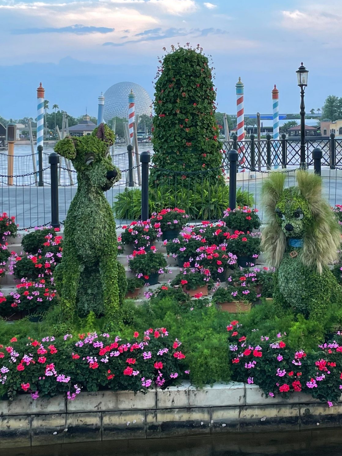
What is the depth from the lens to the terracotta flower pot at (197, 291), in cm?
731.2
